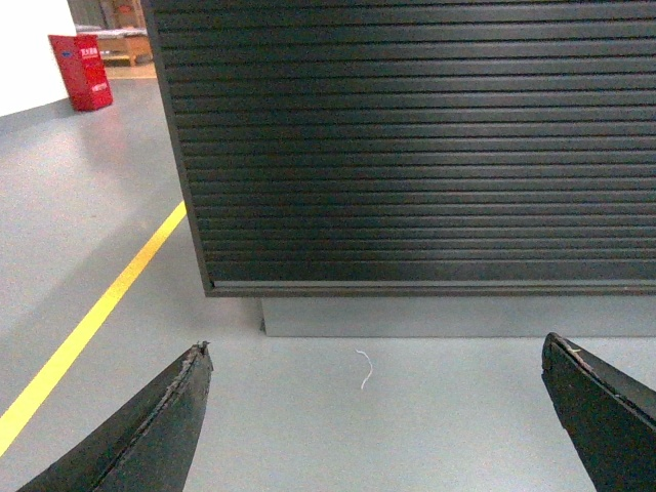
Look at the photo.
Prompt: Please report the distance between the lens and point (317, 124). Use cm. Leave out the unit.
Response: 63.9

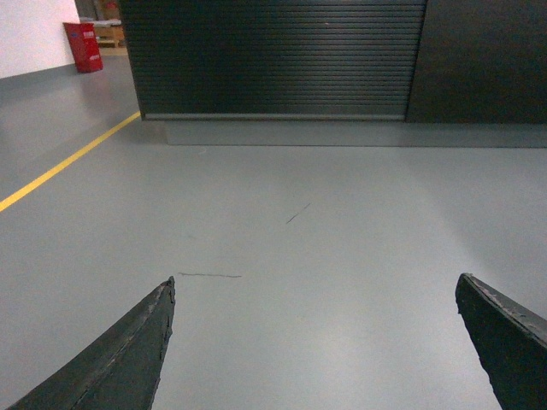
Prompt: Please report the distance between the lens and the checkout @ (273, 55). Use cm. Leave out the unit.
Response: 153.4

